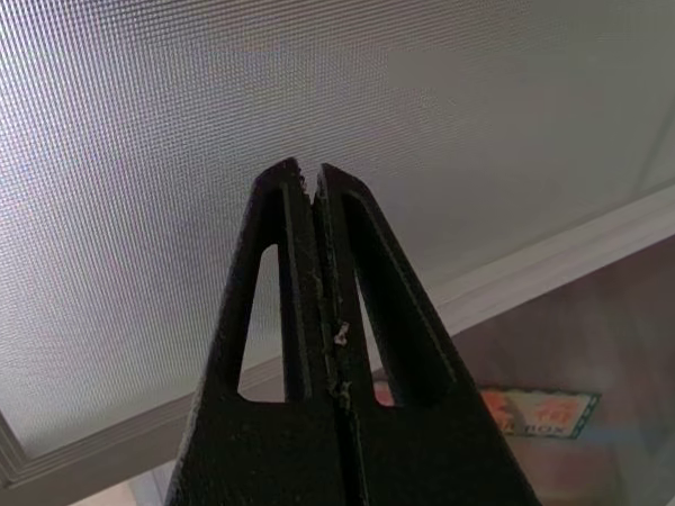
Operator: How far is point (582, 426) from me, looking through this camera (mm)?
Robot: The depth is 738 millimetres.
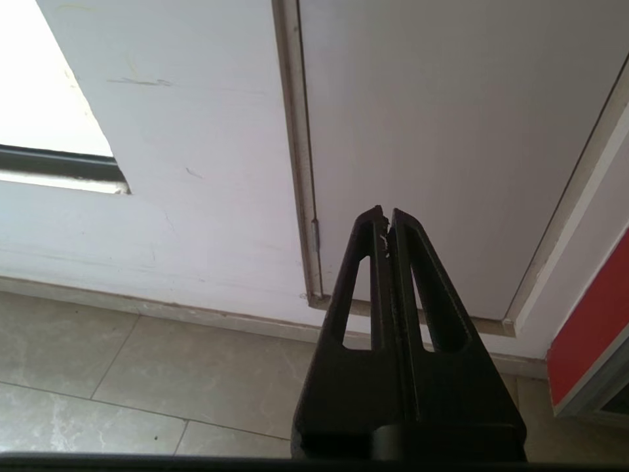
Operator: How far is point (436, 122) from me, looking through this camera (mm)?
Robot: The depth is 758 millimetres.
